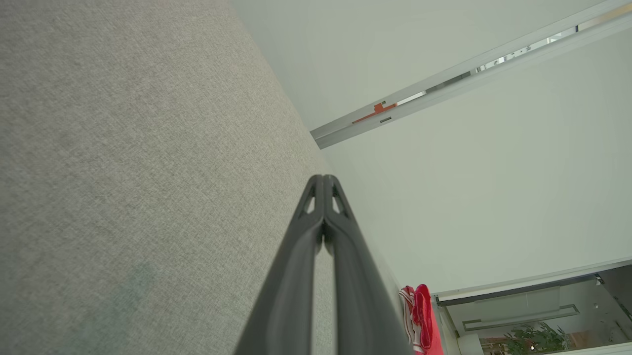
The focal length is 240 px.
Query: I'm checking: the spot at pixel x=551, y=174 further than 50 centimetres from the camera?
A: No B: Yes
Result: B
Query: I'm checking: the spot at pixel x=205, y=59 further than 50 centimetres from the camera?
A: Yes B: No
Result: B
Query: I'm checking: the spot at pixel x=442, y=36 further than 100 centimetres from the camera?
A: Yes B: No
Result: B
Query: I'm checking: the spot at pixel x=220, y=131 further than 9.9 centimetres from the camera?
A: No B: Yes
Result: B
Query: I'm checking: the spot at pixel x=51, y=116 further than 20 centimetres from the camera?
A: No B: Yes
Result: A
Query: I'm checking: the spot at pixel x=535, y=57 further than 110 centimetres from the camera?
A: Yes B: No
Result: B
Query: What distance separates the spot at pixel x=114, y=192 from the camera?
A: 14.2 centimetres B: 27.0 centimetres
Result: A
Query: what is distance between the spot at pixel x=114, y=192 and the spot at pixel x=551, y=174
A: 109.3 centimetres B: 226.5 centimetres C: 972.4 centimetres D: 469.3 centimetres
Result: A
